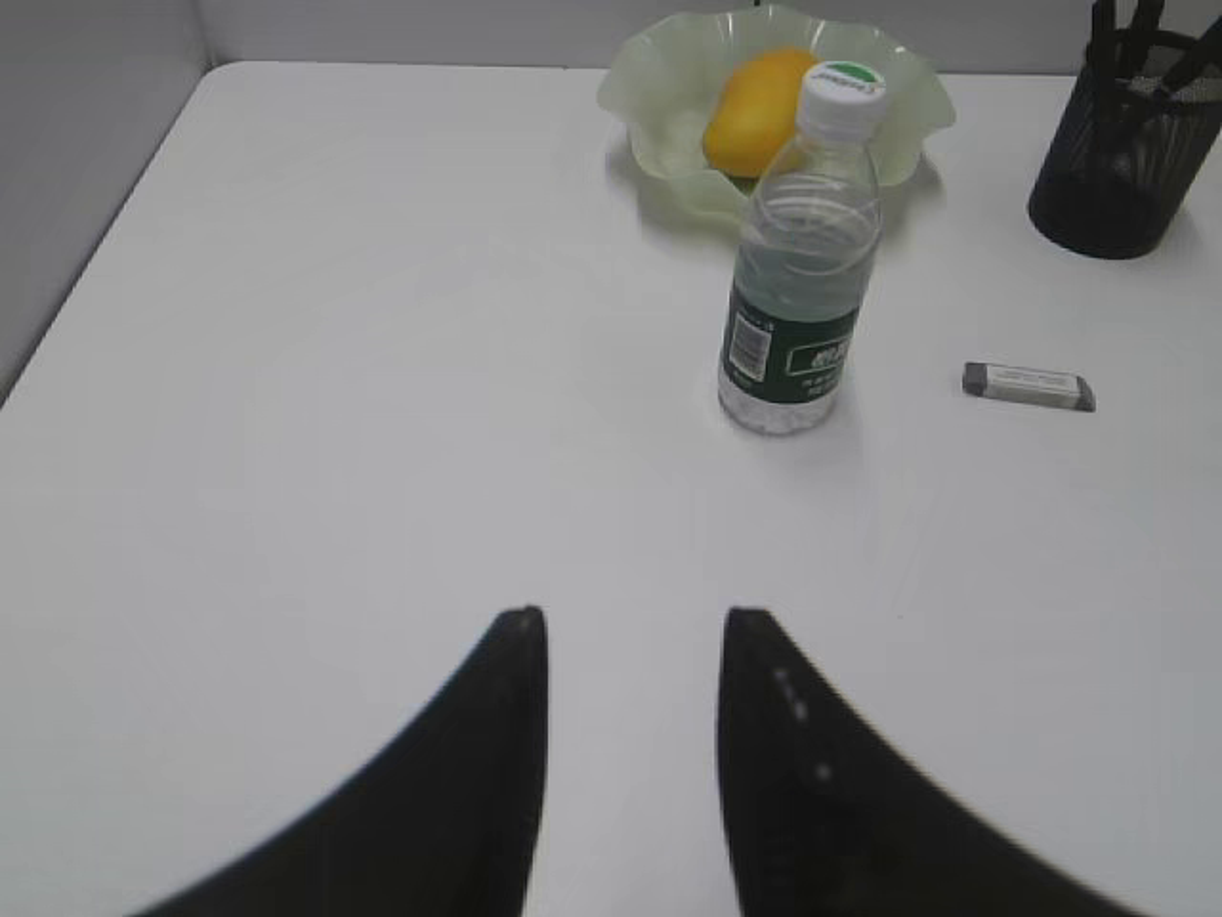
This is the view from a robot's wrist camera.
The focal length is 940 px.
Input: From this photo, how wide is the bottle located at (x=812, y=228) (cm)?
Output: 5.3
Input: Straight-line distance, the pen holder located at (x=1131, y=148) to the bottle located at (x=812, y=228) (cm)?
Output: 24.0
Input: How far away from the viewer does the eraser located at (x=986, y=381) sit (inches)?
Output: 18.5
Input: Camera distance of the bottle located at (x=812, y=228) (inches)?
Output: 14.8
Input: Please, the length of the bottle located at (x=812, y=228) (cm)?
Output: 17.2
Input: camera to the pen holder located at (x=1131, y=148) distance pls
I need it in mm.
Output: 499
